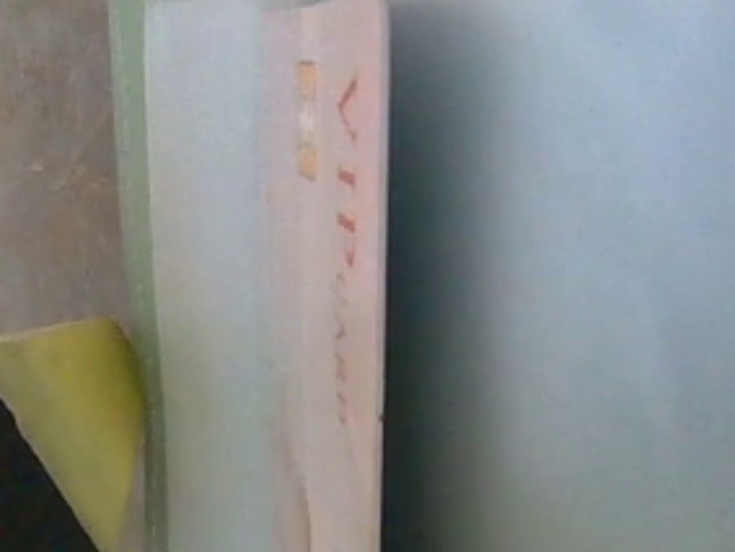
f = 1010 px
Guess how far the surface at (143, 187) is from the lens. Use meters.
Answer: 0.180 m
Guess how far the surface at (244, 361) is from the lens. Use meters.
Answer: 0.142 m
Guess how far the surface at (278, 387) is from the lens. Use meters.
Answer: 0.130 m
